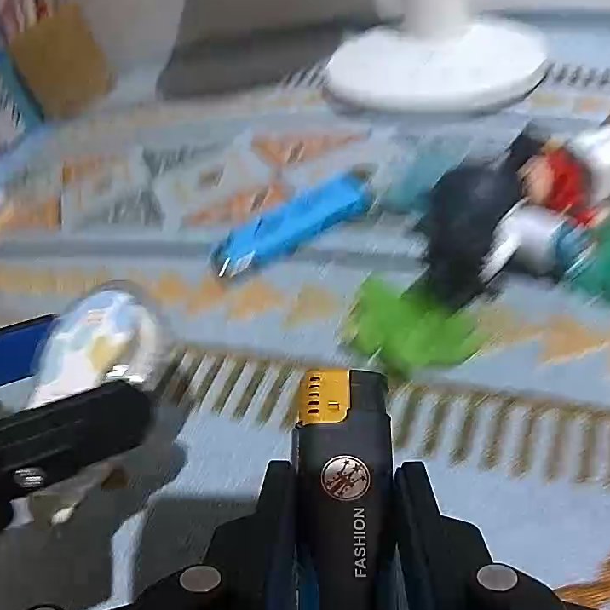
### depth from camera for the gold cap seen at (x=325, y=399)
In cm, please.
~12.5 centimeters

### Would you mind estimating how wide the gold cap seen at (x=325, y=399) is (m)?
~0.013 meters

